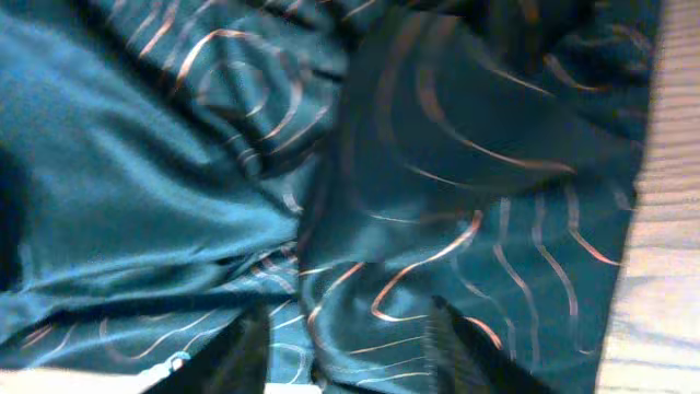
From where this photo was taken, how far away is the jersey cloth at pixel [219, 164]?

17.4 cm.

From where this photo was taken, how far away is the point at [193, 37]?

15.7 cm.

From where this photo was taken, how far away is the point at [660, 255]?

17.8 cm.

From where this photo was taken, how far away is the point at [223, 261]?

19.3 cm.

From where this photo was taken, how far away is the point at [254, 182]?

17.4 cm.

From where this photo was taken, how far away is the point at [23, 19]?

15.7 cm.

